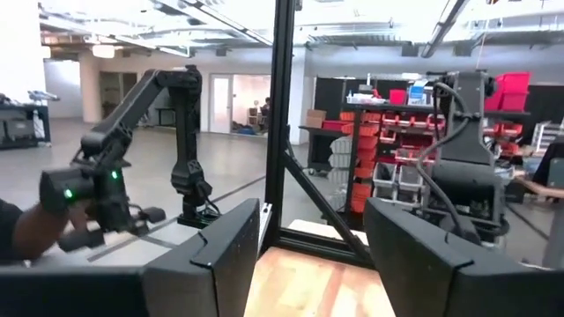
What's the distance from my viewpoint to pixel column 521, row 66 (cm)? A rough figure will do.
Approximately 396 centimetres.
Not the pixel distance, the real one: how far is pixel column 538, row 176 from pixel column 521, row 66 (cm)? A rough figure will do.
Approximately 311 centimetres.
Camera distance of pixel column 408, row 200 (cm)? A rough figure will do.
Approximately 207 centimetres.
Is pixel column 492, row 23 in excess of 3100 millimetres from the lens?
Yes.
